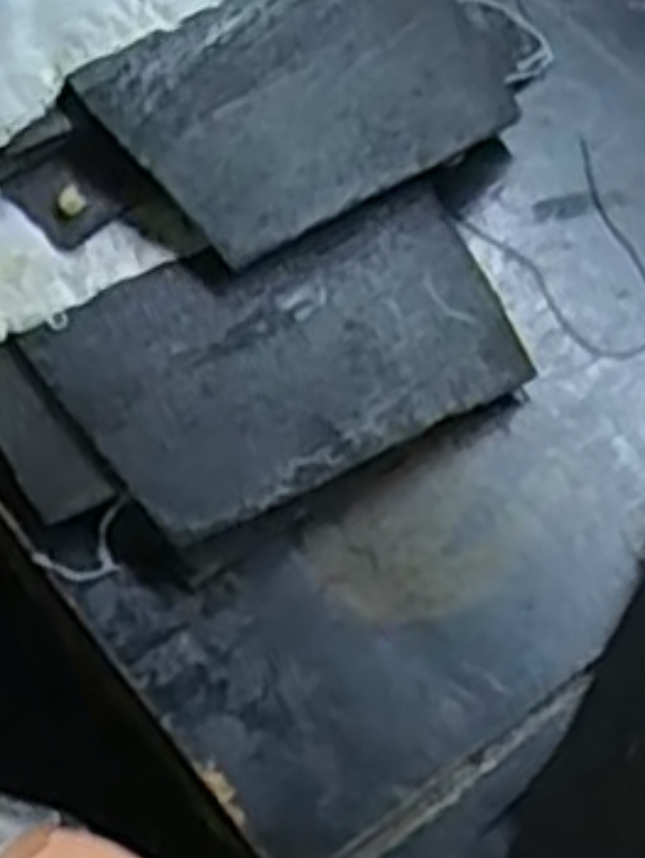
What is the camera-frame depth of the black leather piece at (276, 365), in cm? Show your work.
Edges: (95, 454), (480, 266)
True span parallel to the image plane ≈ 10.4 cm
Span in the image = √((480 - 95)² + (454 - 266)²) = 428 px
Focal length ≈ 1510 px
Distance = focal length × true span / span in the image = 1510 × 10.4 / 428 = 36.7 cm
